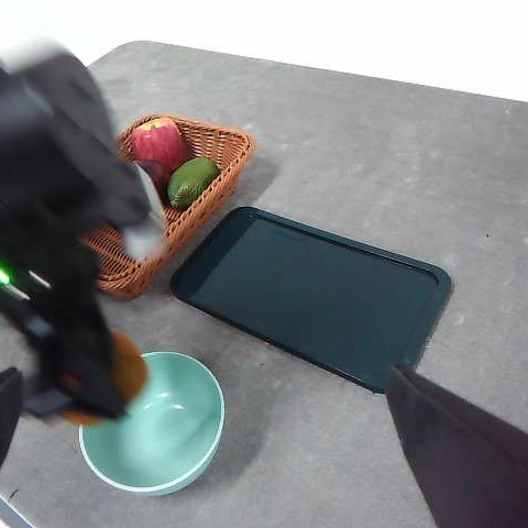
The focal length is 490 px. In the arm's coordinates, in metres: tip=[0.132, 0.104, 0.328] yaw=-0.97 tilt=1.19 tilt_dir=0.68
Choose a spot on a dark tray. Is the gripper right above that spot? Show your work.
Dark tray: at (312, 293)
Where the gripper would land: below the picture
Error right in the picture ≈ 0.060 m
Error up in the picture ≈ 0.291 m
Picture right, in the arm's axes = (cos(yaw), sin(yaw)) = (cos(-0.97), sin(-0.97)) = (0.565, -0.825)
Picture up, in the arm's axes = (-sin(yaw), cos(yaw)) = (0.825, 0.565)
Move = error right × picture right + error up × picture up = 0.060 × (0.565, -0.825) + 0.291 × (0.825, 0.565) = (0.274, 0.115) m
Goal = tip + move = (0.132, 0.104) + (0.274, 0.115) = (0.406, 0.219) m
Length of the move = √(0.274² + 0.115²) = 0.297 m
Lined up (within 0.02 m)? 0.297 ≥ 0.02, so no
